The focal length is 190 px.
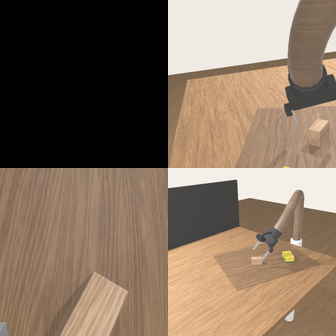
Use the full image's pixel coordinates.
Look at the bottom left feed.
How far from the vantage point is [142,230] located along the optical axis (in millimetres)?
217

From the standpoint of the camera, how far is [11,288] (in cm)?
16.6

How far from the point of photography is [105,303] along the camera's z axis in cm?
13.6

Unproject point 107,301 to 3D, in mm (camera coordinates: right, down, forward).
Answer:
(17, 35, 137)

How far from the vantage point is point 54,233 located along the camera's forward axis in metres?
0.193

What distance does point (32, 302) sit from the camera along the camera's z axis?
0.166 m

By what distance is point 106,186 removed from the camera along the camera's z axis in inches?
8.97

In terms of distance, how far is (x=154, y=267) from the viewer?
0.204 metres

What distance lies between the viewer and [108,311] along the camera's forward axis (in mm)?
134
